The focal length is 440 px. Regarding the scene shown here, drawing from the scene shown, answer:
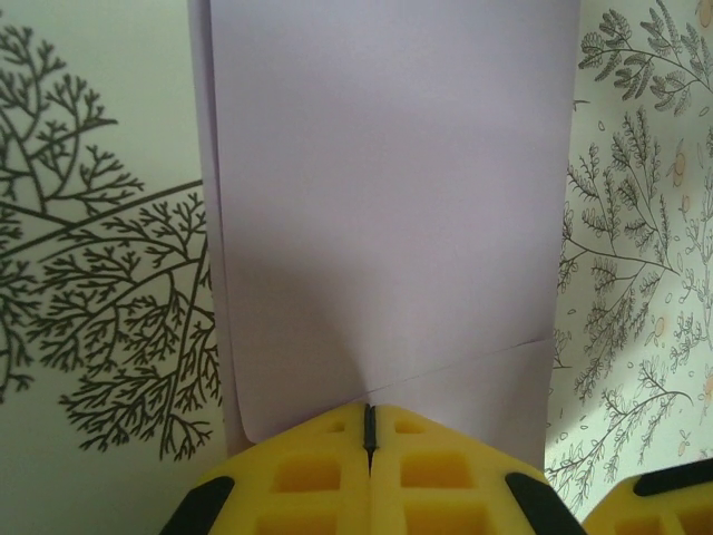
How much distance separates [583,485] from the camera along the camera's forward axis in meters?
0.165

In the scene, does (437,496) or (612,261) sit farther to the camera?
(612,261)

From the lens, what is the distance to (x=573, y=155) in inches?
5.14

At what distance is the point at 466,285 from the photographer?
110 millimetres

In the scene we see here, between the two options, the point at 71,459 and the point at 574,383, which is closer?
the point at 71,459

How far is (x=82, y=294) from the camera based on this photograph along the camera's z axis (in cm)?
6.2

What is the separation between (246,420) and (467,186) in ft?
0.235

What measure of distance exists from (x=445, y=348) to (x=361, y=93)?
63 millimetres

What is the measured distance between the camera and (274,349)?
81mm

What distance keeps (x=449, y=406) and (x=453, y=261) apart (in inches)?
1.49

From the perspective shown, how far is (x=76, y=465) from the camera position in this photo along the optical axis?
0.210 feet

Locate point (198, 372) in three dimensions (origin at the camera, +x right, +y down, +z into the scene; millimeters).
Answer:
(-27, 18, 73)

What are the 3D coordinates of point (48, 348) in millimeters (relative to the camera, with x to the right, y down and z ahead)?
(-44, 11, 60)

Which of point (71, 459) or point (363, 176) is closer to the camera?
point (71, 459)

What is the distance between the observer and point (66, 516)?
64 millimetres

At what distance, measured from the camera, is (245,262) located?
7.5 centimetres

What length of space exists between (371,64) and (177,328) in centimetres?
6.1

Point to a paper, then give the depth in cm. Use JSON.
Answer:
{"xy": [390, 201], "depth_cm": 9.2}
